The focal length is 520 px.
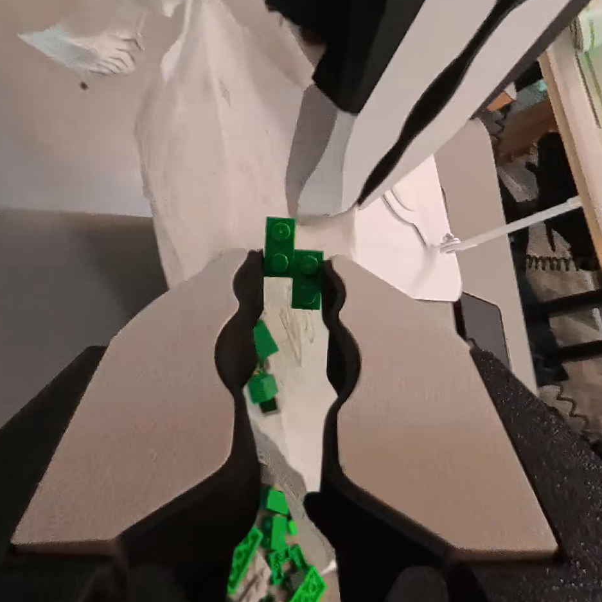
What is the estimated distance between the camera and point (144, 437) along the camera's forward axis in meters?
0.076

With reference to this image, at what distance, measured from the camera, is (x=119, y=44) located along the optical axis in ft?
0.660

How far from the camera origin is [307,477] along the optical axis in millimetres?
152

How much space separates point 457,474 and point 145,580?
0.042m

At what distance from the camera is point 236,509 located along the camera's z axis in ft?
0.234

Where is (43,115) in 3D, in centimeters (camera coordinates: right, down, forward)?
(-12.4, -8.9, 24.6)

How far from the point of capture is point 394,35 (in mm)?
103

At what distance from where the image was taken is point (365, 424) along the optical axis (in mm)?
79

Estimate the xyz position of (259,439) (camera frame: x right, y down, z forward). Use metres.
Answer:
(-0.012, 0.040, 0.151)

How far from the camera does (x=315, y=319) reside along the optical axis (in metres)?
0.162

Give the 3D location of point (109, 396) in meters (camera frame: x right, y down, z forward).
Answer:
(-0.031, 0.015, 0.083)

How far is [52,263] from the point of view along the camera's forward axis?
0.232 metres

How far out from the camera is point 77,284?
0.238 m
